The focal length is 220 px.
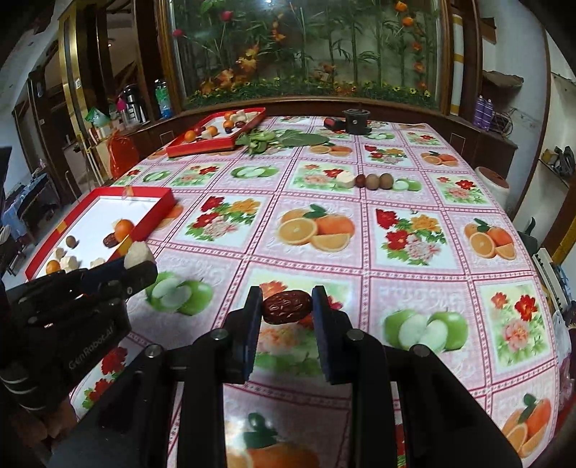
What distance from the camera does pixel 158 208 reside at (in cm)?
28.4

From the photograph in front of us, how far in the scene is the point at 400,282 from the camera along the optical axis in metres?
0.189

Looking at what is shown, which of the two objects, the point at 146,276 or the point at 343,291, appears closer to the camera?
the point at 146,276

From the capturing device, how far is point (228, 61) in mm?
1032

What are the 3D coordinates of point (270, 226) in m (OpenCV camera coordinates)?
(-0.018, -0.013, 0.263)

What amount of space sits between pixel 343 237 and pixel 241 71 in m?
1.357

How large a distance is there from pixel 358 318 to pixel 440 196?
248 millimetres

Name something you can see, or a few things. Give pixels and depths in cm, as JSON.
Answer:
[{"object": "dark red date", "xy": [287, 306], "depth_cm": 10.5}, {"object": "pale chunk", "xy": [346, 178], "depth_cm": 30.5}]

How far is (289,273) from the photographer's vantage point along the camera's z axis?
21.1cm

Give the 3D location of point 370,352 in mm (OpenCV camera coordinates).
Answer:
(27, 37, 61)

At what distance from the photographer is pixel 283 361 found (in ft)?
0.490

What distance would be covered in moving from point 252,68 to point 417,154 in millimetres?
1179

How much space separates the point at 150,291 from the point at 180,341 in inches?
2.93

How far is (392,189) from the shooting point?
0.304 m

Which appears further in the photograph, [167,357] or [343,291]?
[343,291]

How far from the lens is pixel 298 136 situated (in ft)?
1.557

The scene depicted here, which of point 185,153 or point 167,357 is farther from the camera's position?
point 185,153

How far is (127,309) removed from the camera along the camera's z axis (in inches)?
7.28
